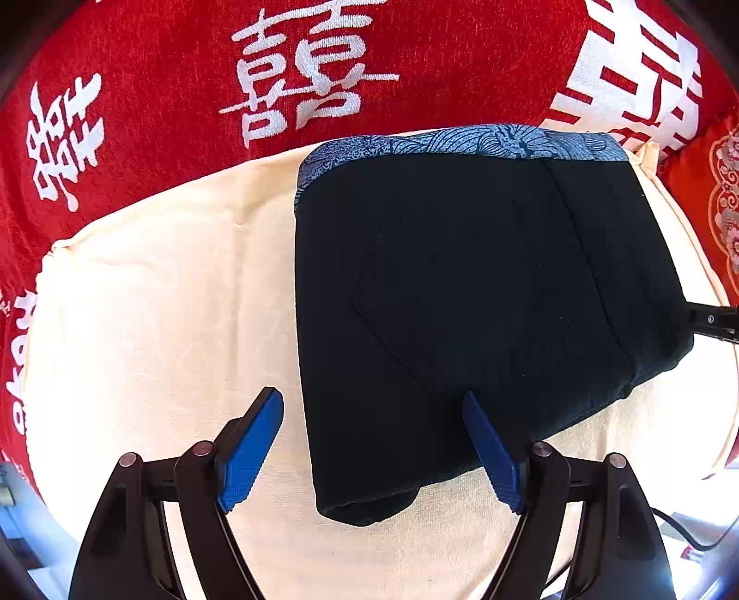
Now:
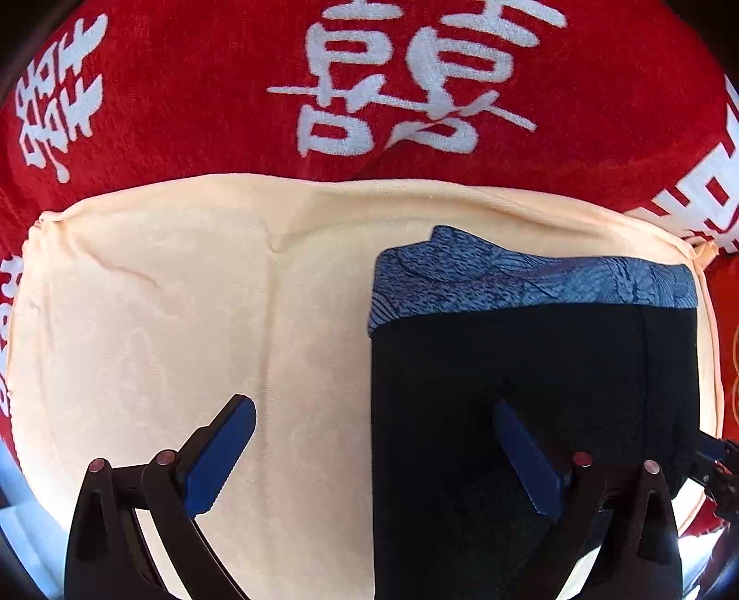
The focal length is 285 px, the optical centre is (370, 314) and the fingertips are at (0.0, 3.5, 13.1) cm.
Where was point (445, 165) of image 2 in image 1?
[345, 125]
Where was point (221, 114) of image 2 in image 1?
[190, 135]
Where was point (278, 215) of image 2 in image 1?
[237, 196]
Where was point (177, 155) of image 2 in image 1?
[162, 171]
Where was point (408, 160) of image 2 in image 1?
[318, 130]
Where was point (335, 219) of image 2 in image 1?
[278, 189]
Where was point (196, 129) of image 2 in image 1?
[174, 149]
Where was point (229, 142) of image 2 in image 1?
[198, 154]
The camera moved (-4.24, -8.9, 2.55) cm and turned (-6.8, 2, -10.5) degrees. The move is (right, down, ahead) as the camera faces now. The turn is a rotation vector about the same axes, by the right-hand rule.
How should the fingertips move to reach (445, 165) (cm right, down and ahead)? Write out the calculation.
Same point in image 1: (345, 125)
Lens distortion: too large to triangulate
Depth ≈ 15.3 cm
Right of the camera ≈ 4.6 cm
Down from the camera ≈ -9.1 cm
From the fingertips = (right, down, depth) - fingertips = (4.6, -9.1, 15.3) - (0.0, 3.5, 13.1) = (4.6, -12.6, 2.2) cm
If I closed now, would that point be between the fingertips? no
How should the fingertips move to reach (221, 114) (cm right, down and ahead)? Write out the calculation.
Same point in image 1: (190, 135)
Lens distortion: too large to triangulate
Depth ≈ 14.0 cm
Right of the camera ≈ -10.2 cm
Down from the camera ≈ -13.8 cm
From the fingertips = (right, down, depth) - fingertips = (-10.2, -13.8, 14.0) - (0.0, 3.5, 13.1) = (-10.2, -17.3, 0.9) cm
If I closed now, would that point be between the fingertips? no
